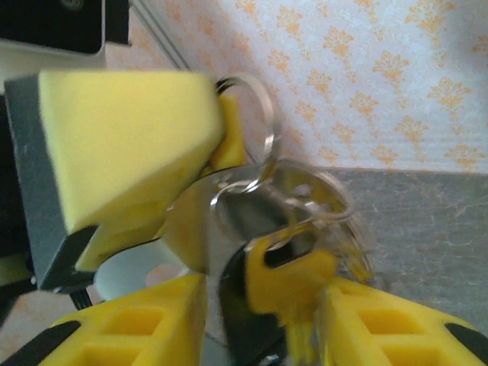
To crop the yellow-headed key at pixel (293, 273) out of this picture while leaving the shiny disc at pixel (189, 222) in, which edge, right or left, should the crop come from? right
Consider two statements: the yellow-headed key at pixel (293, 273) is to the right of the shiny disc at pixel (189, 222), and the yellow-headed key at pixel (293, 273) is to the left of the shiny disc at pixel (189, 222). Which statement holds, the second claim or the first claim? the first claim
